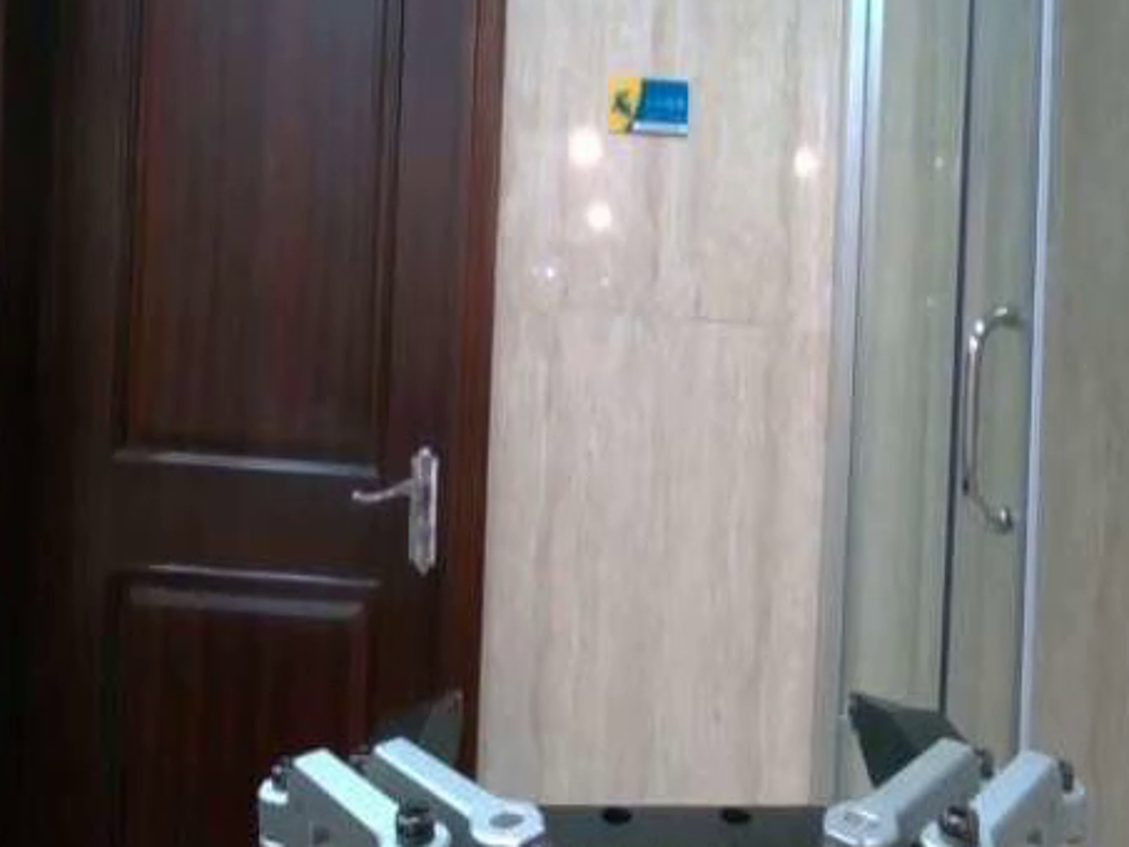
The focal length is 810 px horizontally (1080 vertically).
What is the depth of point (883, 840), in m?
0.123
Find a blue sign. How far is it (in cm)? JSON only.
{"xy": [651, 103], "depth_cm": 124.4}
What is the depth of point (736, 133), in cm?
125.5
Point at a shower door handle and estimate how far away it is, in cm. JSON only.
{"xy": [973, 399], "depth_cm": 82.8}
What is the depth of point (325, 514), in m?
1.323
